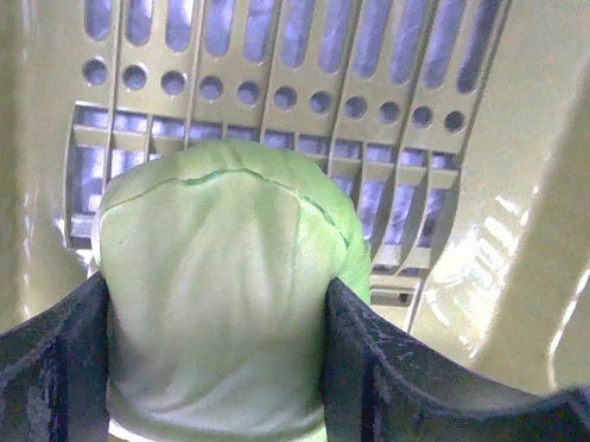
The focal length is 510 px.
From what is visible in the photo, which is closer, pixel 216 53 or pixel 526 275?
pixel 216 53

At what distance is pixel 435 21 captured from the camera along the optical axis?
0.22 metres

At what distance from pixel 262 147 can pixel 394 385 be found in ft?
0.25

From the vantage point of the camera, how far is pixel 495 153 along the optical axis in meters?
0.25

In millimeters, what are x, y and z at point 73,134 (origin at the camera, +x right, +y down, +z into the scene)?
(-95, -37, 211)

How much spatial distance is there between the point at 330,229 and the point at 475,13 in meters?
0.15

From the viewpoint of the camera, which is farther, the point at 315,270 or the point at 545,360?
the point at 545,360

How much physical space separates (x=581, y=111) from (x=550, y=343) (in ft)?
0.33

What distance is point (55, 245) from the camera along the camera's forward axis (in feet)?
0.75

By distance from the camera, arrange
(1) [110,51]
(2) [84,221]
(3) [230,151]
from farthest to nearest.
(2) [84,221] → (1) [110,51] → (3) [230,151]

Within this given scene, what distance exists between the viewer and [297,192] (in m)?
0.12

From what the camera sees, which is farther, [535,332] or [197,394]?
[535,332]

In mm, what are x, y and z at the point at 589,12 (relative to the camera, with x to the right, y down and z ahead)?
(124, -89, 227)

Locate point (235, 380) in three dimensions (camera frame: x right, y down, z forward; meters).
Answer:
(-0.014, 0.037, 0.117)

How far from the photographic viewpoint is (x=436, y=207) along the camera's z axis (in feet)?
0.84

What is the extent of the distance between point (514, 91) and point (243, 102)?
12.2 centimetres

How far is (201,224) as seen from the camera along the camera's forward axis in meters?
0.12

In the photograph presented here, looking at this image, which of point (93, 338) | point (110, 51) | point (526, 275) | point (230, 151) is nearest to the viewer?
point (93, 338)

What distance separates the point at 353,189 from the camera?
0.24 meters

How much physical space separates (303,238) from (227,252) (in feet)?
0.06

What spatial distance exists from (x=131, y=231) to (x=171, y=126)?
11.4cm

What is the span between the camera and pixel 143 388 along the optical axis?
11.6cm

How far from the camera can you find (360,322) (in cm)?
10.3
